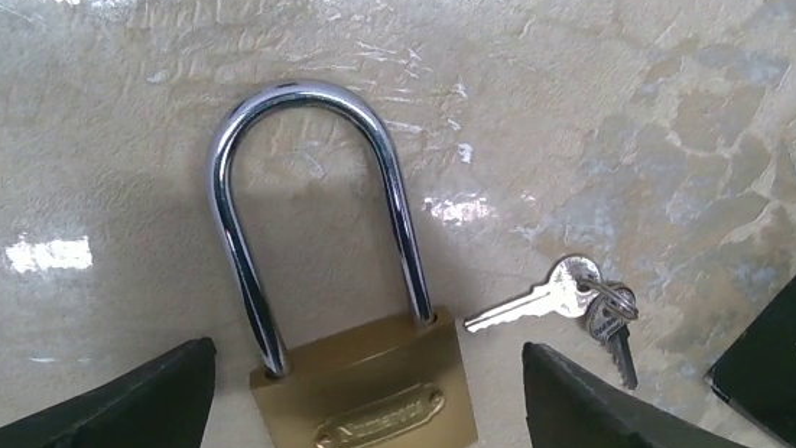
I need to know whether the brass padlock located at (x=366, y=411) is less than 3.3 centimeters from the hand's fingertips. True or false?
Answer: true
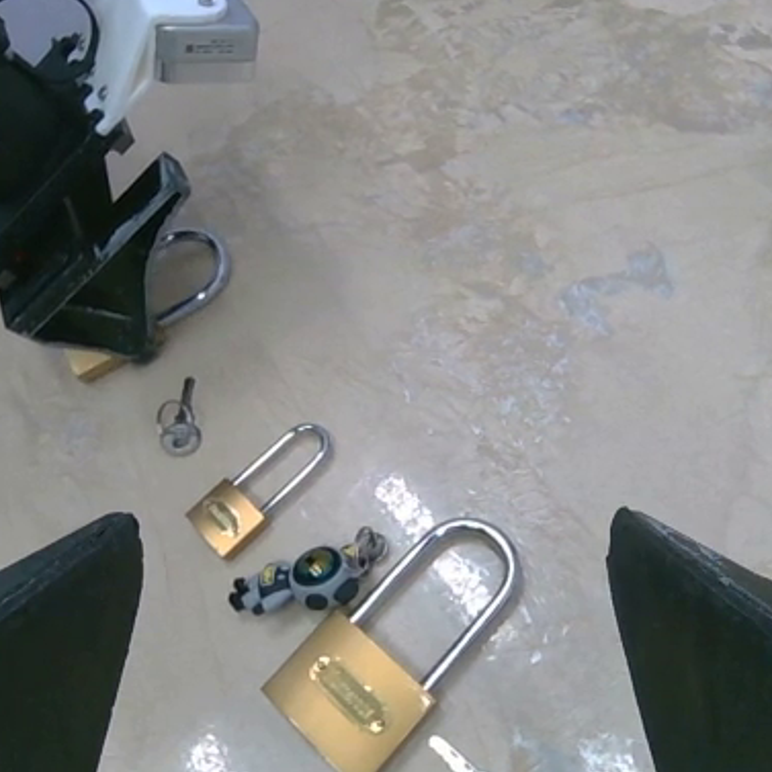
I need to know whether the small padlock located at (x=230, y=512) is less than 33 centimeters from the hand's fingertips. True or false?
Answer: true
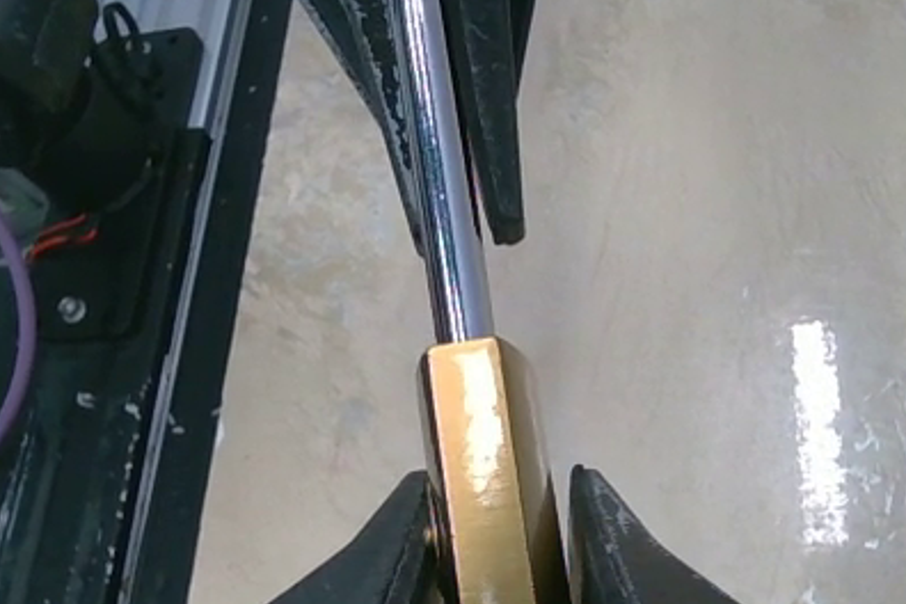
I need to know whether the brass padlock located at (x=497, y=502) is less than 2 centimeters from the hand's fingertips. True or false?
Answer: false
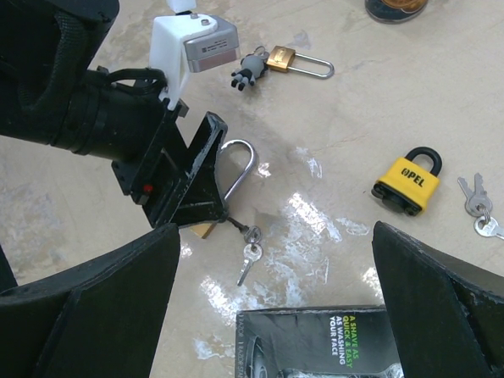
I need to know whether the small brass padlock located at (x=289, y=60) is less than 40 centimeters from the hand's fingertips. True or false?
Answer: true
